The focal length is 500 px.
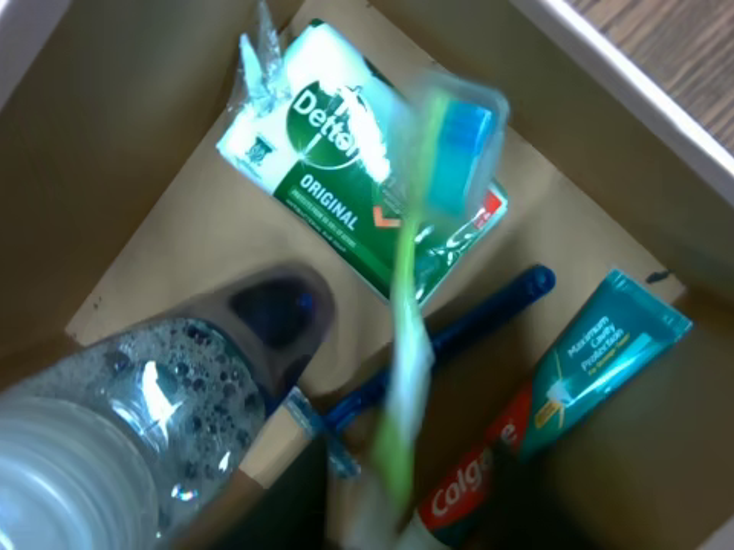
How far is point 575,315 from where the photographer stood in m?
0.190

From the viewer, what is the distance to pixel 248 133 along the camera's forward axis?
166 mm

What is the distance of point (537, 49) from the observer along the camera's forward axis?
0.095m

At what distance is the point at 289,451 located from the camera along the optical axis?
218mm

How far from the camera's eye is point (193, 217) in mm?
205

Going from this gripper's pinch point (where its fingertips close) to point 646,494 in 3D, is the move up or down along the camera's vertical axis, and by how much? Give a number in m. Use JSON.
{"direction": "down", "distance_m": 0.028}

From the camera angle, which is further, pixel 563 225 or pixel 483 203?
pixel 563 225

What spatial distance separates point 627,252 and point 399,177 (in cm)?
9.6

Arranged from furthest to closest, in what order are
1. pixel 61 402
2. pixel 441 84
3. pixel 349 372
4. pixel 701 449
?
pixel 349 372
pixel 441 84
pixel 701 449
pixel 61 402

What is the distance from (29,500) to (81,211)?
0.331 ft

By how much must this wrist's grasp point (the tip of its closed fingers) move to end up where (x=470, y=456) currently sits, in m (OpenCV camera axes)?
(0.034, 0.040, 0.104)

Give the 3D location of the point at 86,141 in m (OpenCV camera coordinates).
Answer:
(-0.074, -0.036, 0.139)

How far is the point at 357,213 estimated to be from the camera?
165mm

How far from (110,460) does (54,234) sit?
9.4 cm

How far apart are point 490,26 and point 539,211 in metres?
0.094

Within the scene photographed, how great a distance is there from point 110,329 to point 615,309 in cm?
20.3

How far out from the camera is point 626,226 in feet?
0.577

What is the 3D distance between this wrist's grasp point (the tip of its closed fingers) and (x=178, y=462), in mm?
46

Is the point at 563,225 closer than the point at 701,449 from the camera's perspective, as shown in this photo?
No

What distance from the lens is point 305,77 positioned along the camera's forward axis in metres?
0.160

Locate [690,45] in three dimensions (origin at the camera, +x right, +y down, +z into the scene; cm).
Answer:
(11.7, -8.4, 16.9)

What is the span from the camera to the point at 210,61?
16.1 centimetres

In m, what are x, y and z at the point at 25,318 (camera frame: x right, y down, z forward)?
(-0.117, 0.015, 0.181)

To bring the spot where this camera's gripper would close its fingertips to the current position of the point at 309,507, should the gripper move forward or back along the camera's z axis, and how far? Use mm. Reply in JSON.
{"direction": "back", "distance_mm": 26}

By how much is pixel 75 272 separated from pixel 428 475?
159 mm

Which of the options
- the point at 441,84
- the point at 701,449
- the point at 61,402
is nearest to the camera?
the point at 61,402

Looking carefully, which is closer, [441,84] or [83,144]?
[83,144]
